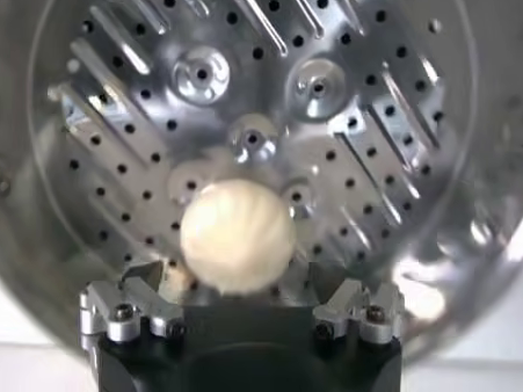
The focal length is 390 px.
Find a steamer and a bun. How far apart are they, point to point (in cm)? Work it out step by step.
Steamer: at (493, 198), depth ≈ 22.0 cm
Bun: at (235, 234), depth ≈ 22.9 cm
Difference across the image ≈ 15.0 cm
Depth difference = 22.9 − 22.0 = 0.9 cm
Total distance = √(difference across the image² + depth difference²) = √(15.0² + 0.9²) = 15.0 cm
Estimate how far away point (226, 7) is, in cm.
21.3
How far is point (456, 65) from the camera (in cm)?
22.6
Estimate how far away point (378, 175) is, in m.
0.25
